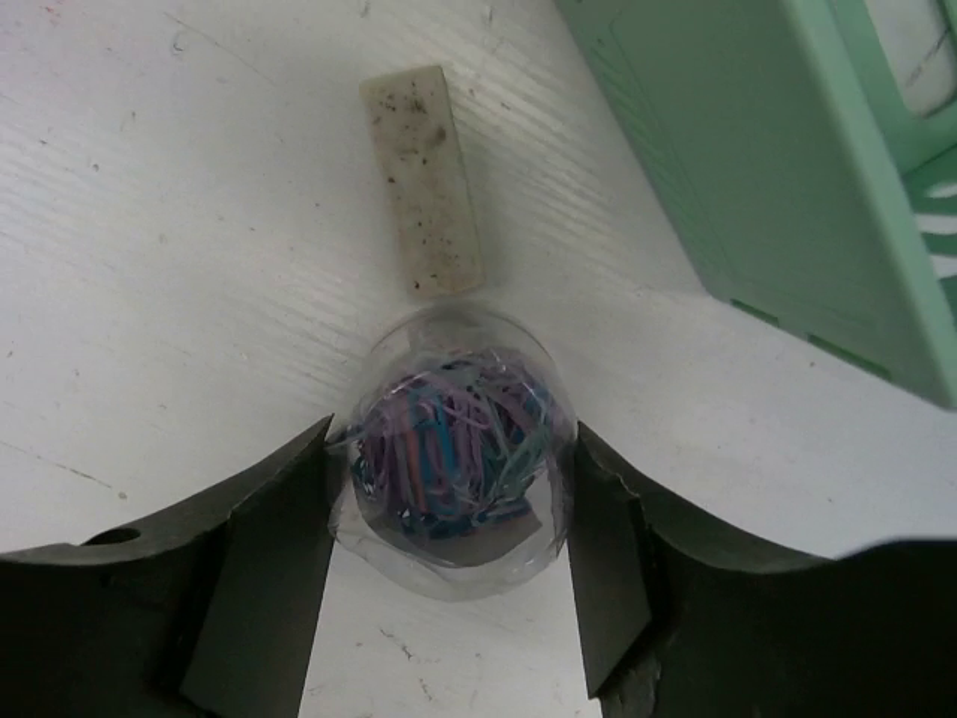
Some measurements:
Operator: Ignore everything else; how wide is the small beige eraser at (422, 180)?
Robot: Just about 2 centimetres.
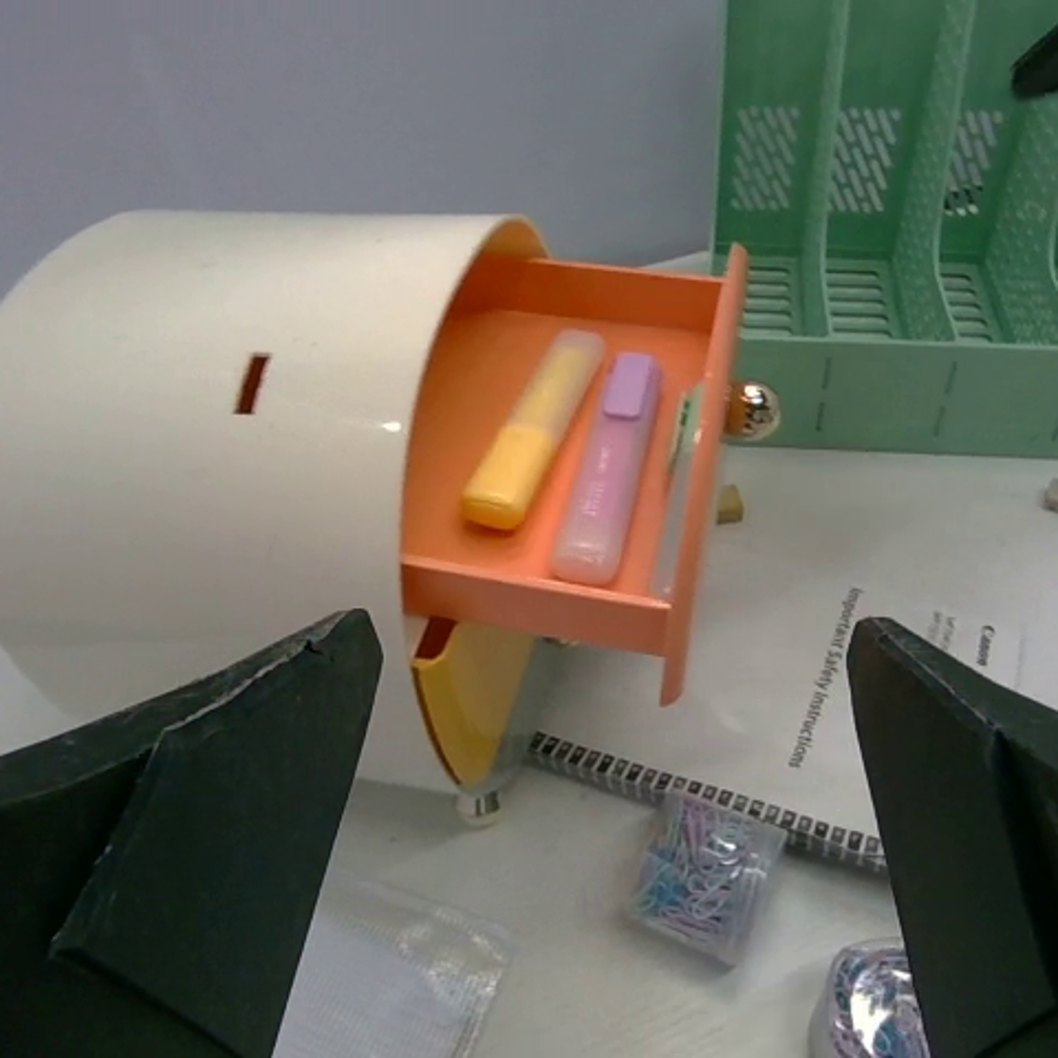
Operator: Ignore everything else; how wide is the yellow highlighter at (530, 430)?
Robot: Just about 2 centimetres.
